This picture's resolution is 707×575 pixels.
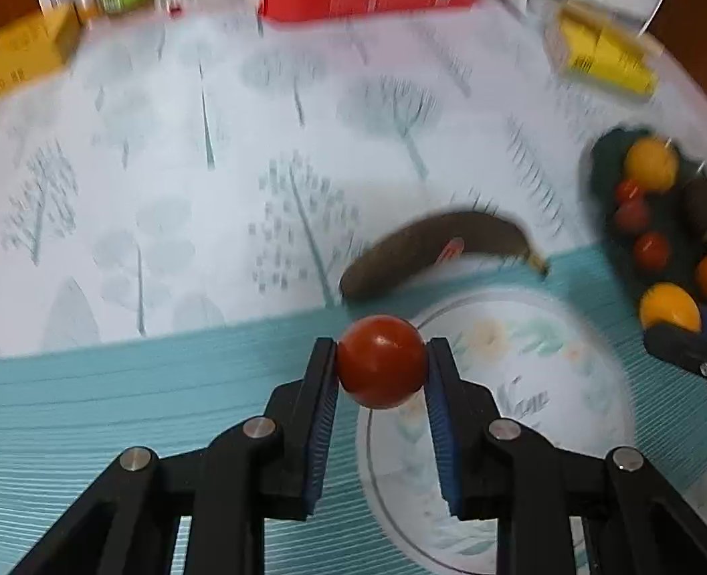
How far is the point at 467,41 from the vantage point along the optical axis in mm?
399

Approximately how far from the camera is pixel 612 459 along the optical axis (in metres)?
0.062

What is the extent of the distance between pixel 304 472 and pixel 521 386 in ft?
0.710

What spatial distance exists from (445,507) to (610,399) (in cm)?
14.2

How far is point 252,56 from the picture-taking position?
35.5 centimetres

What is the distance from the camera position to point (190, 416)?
225mm

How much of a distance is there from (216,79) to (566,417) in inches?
15.95

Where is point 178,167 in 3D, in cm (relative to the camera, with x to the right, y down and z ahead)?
(-14.0, -9.2, 29.4)

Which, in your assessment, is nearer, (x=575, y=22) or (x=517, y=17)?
(x=575, y=22)

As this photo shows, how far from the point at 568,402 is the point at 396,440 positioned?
122 millimetres

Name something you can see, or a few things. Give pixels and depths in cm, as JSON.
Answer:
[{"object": "orange", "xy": [669, 306], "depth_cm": 15.5}, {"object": "tablecloth", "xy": [110, 397], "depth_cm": 22.2}, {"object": "tomato", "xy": [380, 361], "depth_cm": 10.6}]

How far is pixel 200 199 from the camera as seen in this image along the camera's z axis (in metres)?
0.284

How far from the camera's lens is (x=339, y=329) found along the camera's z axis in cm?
25.6

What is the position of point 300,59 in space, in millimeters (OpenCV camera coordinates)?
(-55, -222, 358)

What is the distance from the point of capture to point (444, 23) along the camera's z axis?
41.1 cm

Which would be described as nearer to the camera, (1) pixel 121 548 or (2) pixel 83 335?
(1) pixel 121 548

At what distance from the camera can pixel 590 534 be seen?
0.058 meters

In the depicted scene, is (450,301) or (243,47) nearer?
(450,301)
